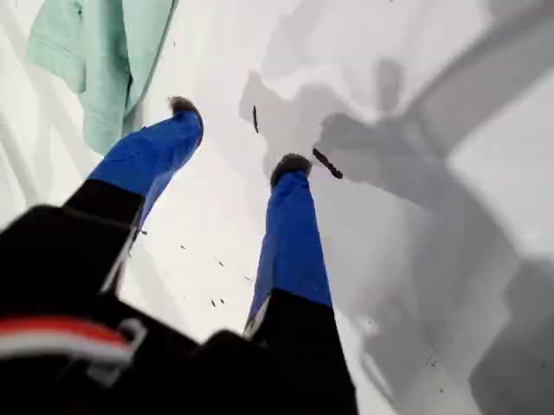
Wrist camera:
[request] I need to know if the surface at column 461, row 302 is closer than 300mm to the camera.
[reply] Yes
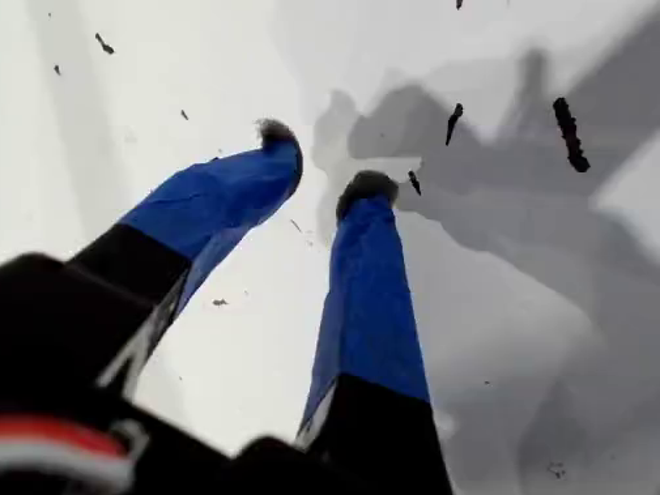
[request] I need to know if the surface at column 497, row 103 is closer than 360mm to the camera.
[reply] Yes
